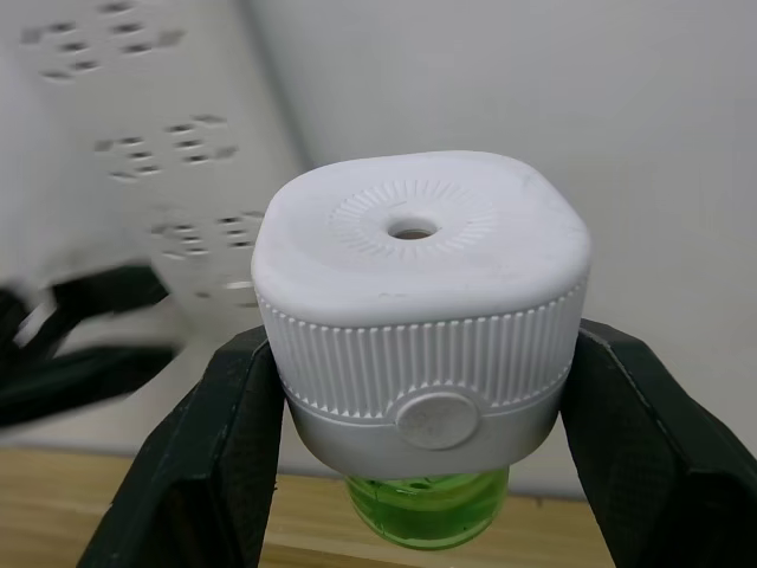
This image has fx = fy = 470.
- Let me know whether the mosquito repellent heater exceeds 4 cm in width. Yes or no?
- Yes.
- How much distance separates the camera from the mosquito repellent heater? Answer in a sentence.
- The z-distance from the camera to the mosquito repellent heater is 6.5 cm.
